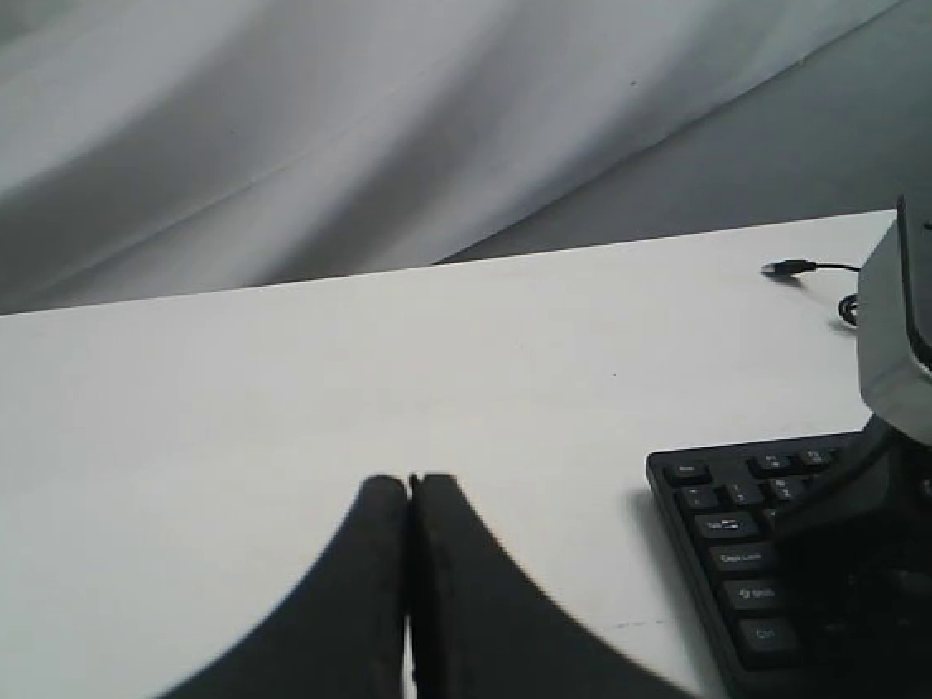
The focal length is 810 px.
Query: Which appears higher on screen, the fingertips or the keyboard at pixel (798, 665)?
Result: the fingertips
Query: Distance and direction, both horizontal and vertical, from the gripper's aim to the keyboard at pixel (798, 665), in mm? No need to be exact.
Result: right 136 mm and down 129 mm
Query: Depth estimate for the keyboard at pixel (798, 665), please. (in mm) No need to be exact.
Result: 284 mm
